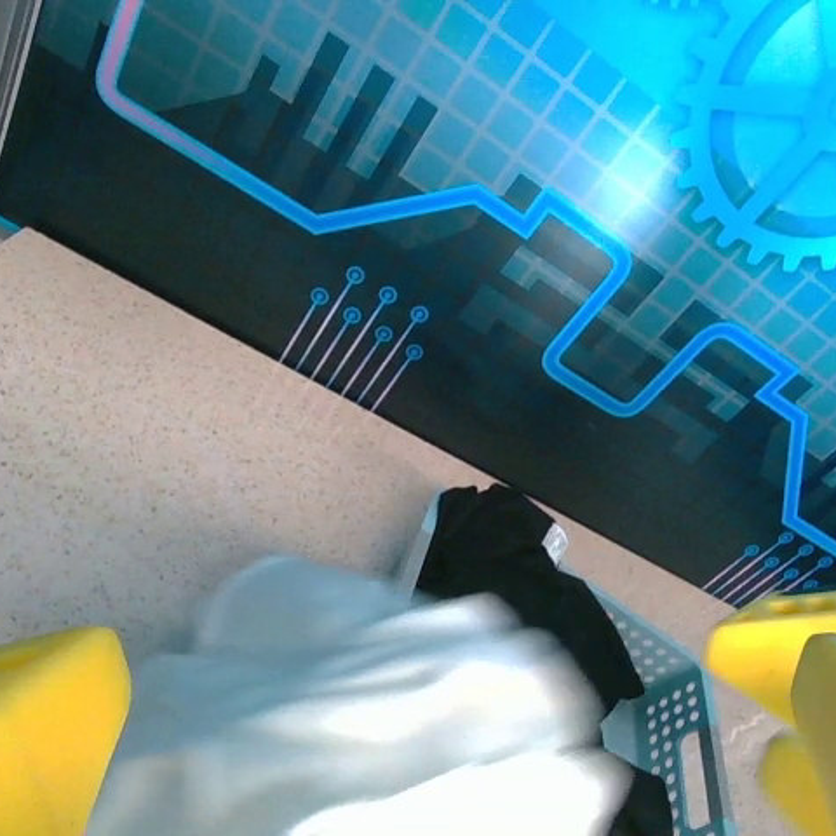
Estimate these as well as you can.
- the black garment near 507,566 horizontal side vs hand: Right.
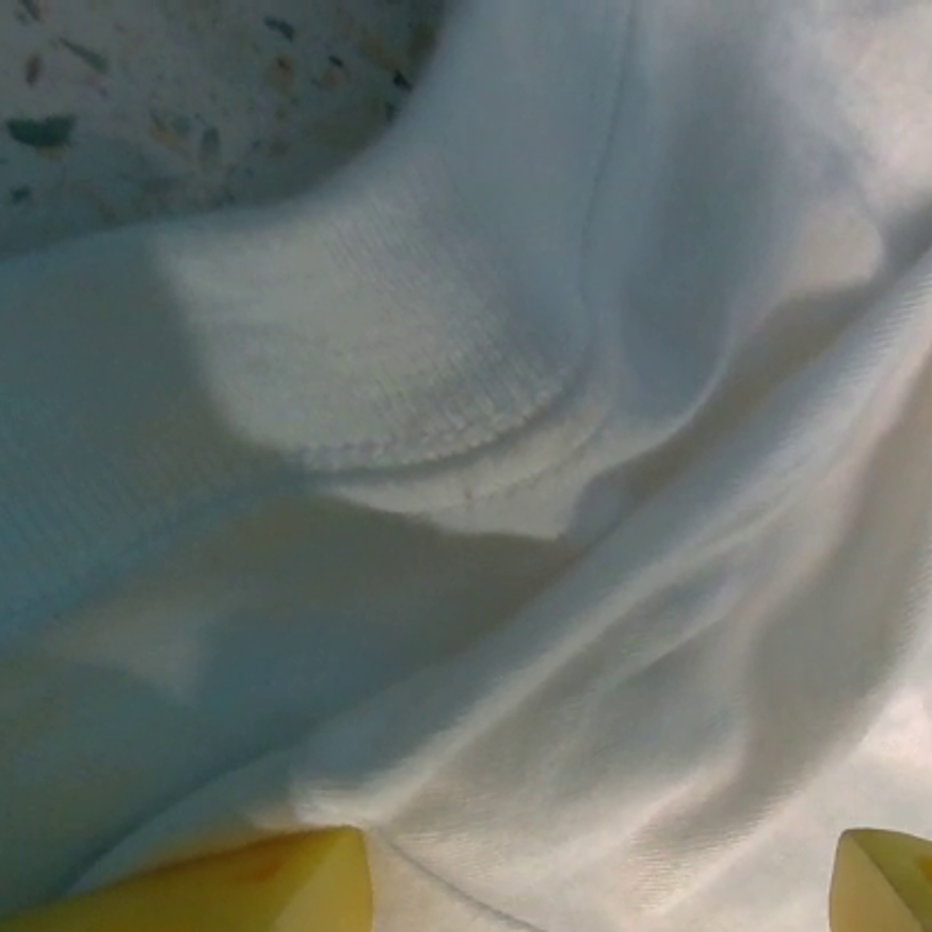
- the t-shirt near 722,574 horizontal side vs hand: Right.
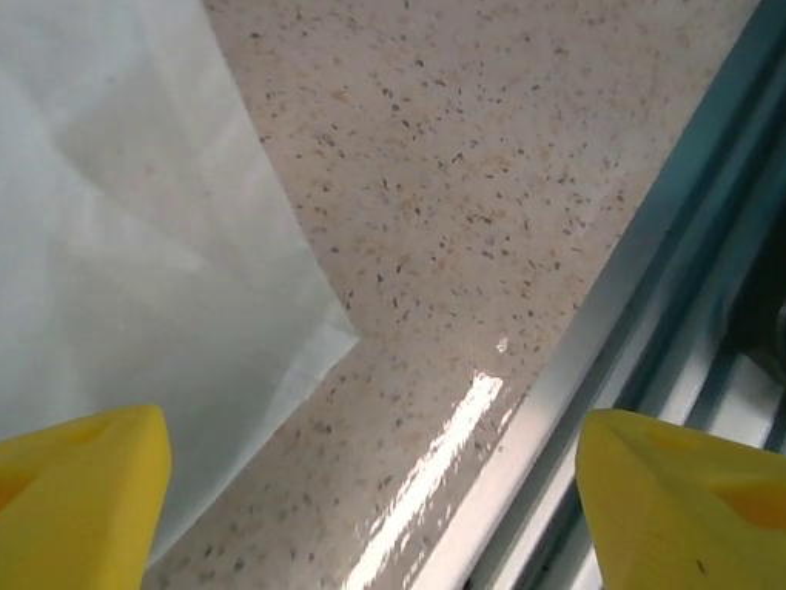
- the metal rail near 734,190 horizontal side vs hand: Right.
